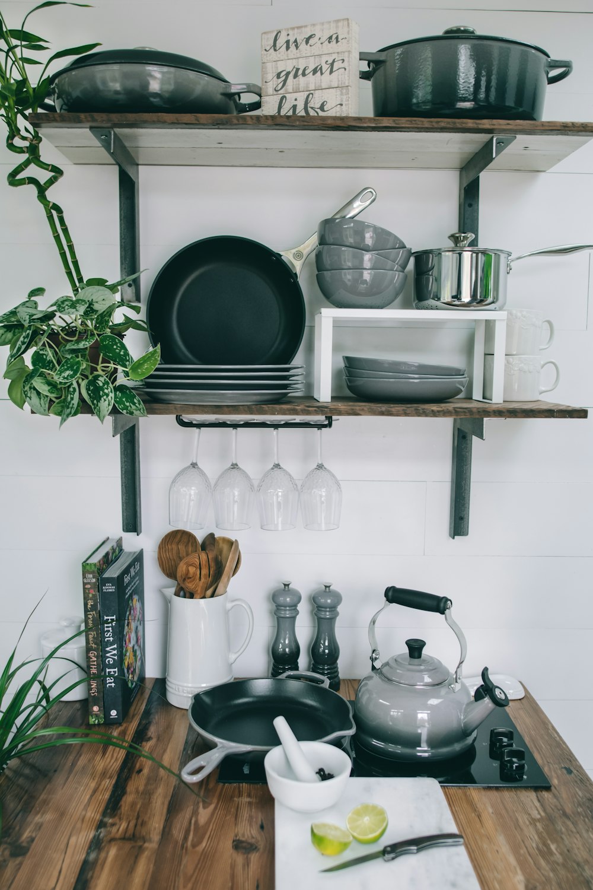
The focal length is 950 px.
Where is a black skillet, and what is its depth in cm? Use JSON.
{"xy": [232, 300], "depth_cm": 166.7}
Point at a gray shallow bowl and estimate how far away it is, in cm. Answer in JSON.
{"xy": [401, 366], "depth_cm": 149.4}
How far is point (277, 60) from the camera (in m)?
1.475
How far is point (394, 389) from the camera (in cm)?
150.1
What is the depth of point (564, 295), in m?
1.744
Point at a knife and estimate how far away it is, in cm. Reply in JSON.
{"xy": [402, 848], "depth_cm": 128.7}
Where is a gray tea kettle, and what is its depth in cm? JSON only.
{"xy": [420, 695], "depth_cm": 150.1}
